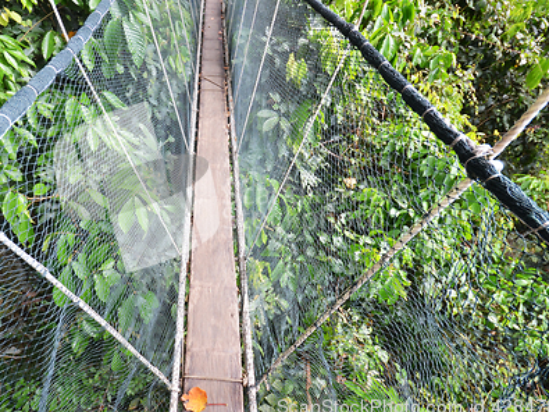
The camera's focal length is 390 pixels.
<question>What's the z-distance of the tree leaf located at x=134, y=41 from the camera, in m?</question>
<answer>2.20 metres</answer>
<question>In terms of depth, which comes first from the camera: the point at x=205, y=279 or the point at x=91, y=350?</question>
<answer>the point at x=91, y=350</answer>
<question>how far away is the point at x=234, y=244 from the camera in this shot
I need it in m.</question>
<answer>2.71 metres</answer>
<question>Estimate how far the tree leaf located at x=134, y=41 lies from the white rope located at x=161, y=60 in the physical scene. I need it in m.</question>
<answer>0.30 metres</answer>
